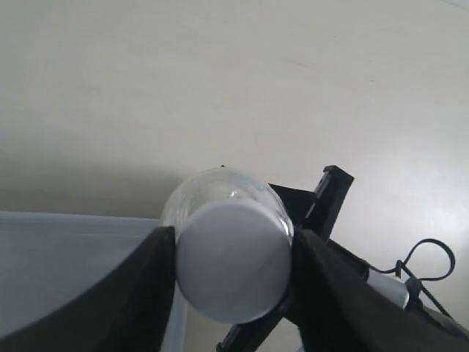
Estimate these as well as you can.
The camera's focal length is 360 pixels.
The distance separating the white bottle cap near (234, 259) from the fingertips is 21 millimetres.
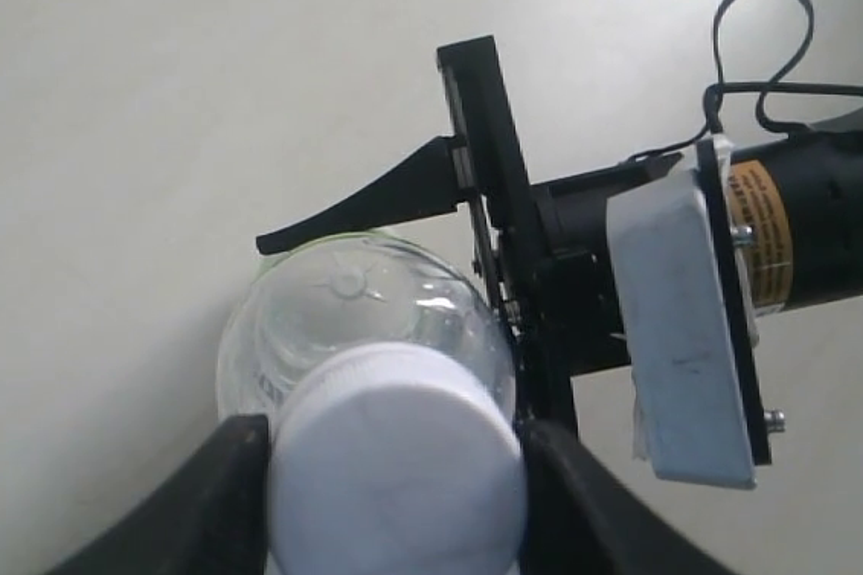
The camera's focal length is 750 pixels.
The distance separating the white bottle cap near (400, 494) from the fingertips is 19 millimetres.
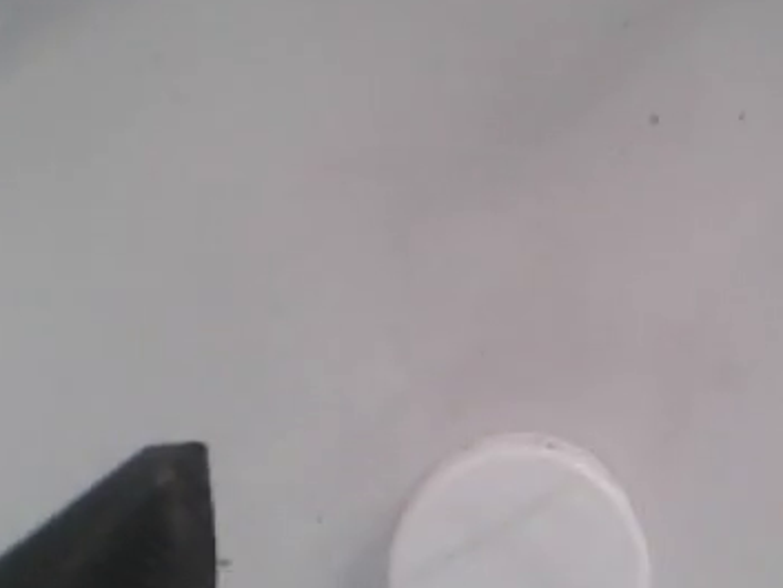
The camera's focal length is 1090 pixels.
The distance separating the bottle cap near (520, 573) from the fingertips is 45 millimetres.
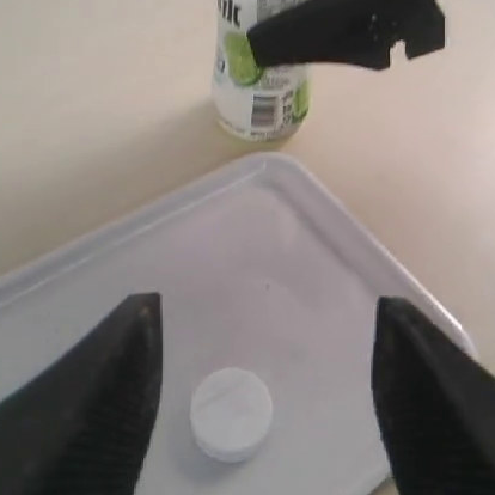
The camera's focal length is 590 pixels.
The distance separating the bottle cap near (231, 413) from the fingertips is 166 millimetres.
